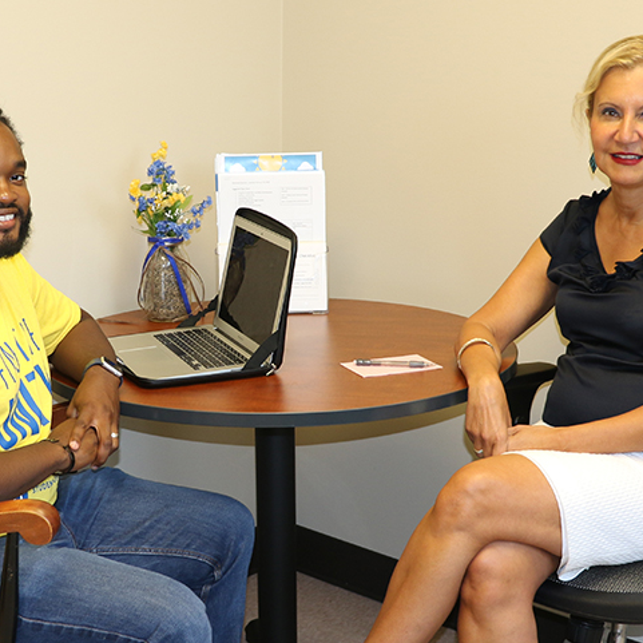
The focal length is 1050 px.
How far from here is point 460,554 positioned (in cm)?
179

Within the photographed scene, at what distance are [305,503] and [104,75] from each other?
1373 millimetres

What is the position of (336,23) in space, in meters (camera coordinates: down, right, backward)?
(-0.82, 0.04, -2.93)

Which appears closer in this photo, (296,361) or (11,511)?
(11,511)

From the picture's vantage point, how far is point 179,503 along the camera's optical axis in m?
2.02

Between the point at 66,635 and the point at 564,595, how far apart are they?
0.83 metres

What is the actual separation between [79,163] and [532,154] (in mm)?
1104

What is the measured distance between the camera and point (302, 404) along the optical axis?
73.4 inches

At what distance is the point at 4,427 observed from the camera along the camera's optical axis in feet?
5.74

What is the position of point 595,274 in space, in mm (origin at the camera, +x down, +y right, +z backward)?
(-93, 546, -2115)

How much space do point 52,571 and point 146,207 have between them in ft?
3.60

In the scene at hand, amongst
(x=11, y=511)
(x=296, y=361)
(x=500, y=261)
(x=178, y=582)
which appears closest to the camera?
(x=11, y=511)

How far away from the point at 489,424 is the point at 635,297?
1.22 ft

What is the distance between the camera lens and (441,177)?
275 cm

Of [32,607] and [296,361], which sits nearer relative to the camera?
[32,607]

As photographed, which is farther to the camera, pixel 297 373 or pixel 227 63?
pixel 227 63

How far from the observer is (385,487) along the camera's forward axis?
2960mm

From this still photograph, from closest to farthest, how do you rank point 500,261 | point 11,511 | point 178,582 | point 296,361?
point 11,511 → point 178,582 → point 296,361 → point 500,261

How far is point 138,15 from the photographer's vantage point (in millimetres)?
2677

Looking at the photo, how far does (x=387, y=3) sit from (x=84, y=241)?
3.32 ft

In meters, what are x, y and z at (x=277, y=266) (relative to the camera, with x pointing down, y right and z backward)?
(-0.11, -0.09, -2.13)

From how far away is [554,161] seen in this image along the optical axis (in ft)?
8.27

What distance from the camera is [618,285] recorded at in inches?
81.1
